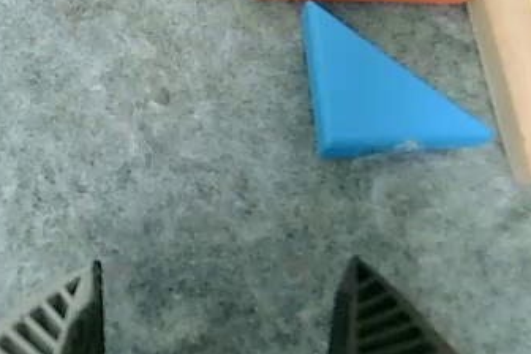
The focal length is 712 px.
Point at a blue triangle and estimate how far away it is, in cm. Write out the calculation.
Location: (364, 103)
Endpoints: (335, 157), (401, 65)
Apparent size = sqrt((401 - 335)^2 + (157 - 65)^2) = 113 px
Real size: about 2.4 cm
Distance from the camera = focal length * real size / apparent size = 712 * 2.4 / 113 = 15.1 cm
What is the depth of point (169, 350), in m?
0.145
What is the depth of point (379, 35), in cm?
16.0
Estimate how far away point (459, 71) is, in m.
0.157
